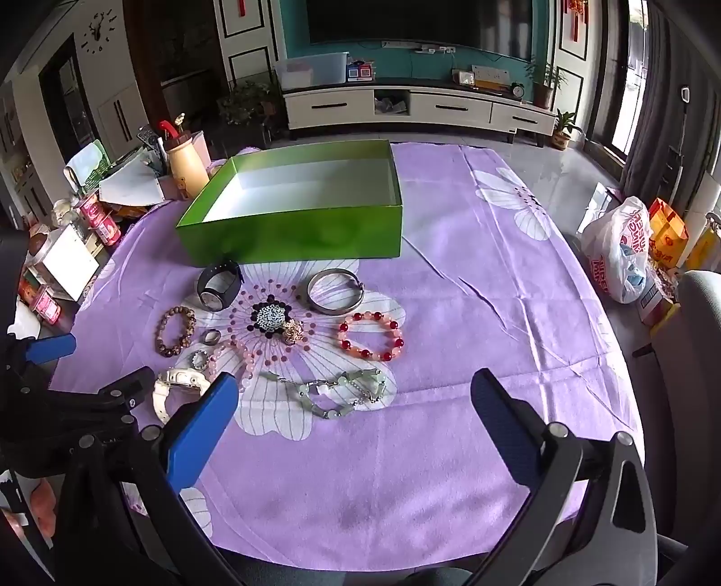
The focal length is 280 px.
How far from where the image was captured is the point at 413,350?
25.2 cm

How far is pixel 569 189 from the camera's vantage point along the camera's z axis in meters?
1.329

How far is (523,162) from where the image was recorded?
1519 mm

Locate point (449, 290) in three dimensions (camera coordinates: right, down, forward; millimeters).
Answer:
(102, -3, 292)

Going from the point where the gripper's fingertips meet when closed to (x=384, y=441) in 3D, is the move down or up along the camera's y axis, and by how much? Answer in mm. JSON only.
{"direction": "down", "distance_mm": 83}

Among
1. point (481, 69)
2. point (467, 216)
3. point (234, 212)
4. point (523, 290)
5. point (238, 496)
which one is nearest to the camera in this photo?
point (238, 496)

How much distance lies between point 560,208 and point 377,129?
4.329 feet

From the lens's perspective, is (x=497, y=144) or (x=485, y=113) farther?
(x=497, y=144)

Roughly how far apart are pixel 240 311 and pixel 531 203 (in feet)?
1.582

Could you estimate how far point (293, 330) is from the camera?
0.855ft

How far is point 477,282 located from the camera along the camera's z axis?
0.297m

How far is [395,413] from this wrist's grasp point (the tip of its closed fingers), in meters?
0.112

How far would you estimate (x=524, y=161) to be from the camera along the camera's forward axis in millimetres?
1534

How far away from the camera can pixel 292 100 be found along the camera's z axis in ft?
4.922

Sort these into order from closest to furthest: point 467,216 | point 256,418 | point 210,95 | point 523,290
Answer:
point 256,418, point 523,290, point 467,216, point 210,95

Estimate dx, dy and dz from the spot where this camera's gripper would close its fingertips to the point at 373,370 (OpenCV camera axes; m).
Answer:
(0.014, 0.031, 0.106)

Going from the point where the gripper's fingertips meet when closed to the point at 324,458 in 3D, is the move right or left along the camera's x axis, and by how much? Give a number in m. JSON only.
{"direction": "left", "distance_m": 0.027}

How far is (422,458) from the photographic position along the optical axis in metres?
0.189

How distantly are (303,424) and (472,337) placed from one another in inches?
6.97

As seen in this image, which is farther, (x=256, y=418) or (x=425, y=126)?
(x=425, y=126)

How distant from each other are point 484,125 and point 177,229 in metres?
2.084

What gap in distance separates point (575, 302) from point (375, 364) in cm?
26.1

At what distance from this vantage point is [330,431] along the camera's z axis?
0.686ft

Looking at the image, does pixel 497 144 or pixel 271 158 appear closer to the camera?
pixel 271 158

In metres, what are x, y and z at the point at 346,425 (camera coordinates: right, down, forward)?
(-0.008, 0.109, 0.212)

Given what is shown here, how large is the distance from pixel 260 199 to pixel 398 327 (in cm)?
32.6

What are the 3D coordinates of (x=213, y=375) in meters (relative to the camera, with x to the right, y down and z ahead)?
(-0.141, 0.081, 0.240)
